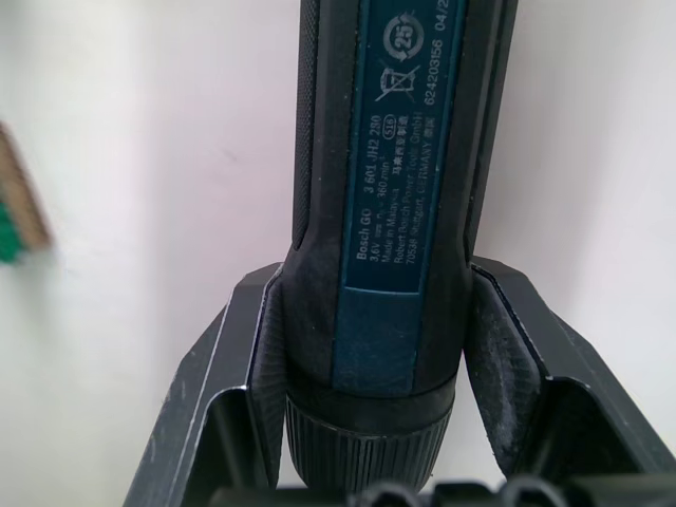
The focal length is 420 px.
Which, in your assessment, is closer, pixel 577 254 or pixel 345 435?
pixel 345 435

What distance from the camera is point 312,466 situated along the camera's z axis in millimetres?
84

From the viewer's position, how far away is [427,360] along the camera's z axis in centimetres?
7.5

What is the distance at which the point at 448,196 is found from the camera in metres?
0.065

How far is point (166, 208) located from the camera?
0.395ft

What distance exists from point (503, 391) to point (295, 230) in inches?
1.77

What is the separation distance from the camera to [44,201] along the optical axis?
5.26 inches

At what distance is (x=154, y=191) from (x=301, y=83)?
0.236ft

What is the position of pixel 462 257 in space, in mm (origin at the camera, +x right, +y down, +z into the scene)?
(21, 1, 71)

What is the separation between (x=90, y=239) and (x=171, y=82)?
0.193 feet

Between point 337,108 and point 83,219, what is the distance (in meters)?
0.107

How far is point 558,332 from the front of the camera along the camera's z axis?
0.064m

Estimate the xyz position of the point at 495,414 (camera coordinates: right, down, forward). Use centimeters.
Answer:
(2.8, 2.9, 7.2)

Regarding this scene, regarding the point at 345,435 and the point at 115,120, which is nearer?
the point at 345,435

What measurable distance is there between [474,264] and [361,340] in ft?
0.094

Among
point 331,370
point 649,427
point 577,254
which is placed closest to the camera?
point 649,427

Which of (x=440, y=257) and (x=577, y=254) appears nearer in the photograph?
(x=440, y=257)

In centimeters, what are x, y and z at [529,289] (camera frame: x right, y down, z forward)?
(3.4, 0.7, 7.3)

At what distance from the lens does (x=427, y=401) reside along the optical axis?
0.259 ft

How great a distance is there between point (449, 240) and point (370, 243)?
13mm

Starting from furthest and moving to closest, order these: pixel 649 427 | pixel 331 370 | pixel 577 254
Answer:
pixel 577 254, pixel 331 370, pixel 649 427

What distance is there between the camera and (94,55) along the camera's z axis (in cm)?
11.5

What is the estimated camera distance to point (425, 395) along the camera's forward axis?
0.258 ft
